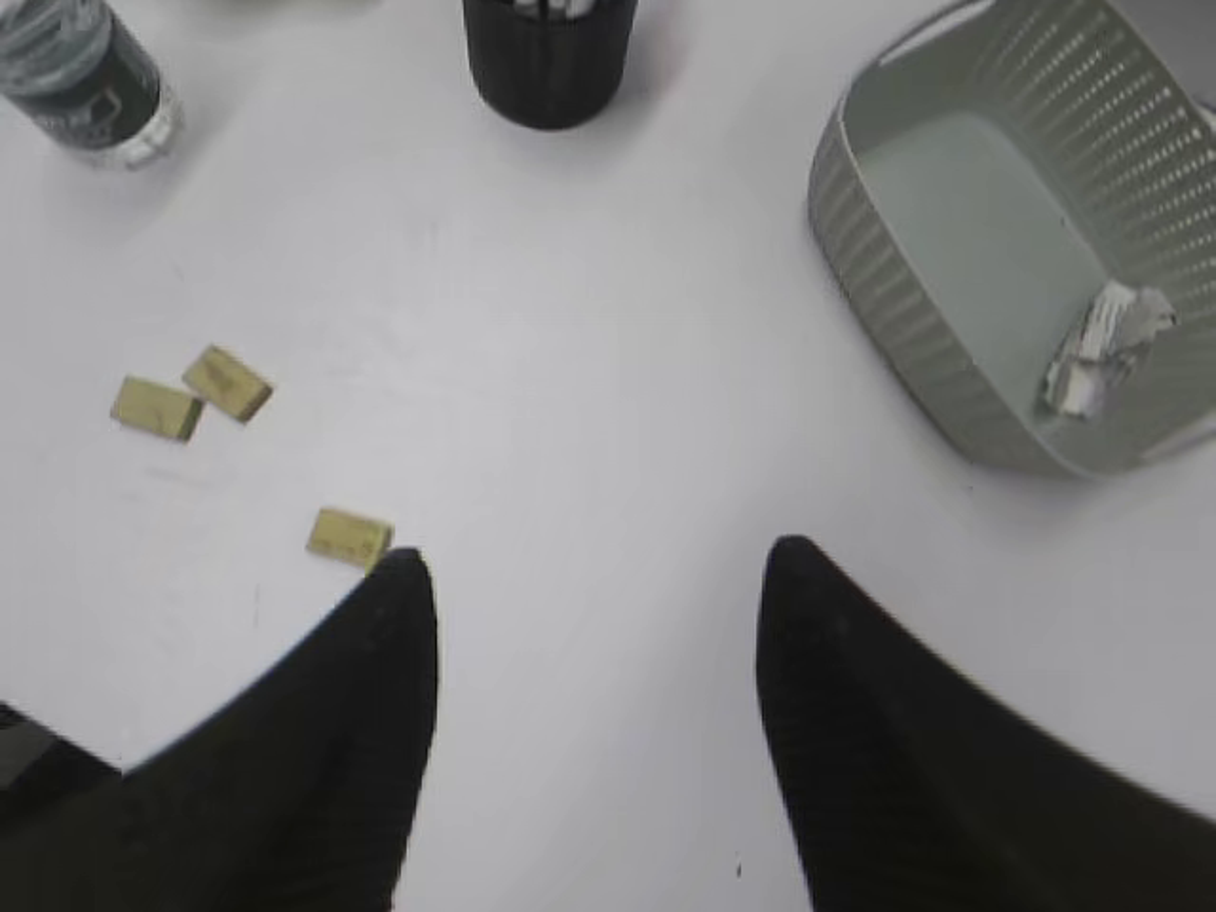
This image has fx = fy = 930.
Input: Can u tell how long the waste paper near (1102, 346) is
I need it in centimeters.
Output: 7.8
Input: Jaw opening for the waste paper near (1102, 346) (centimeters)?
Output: 3.3
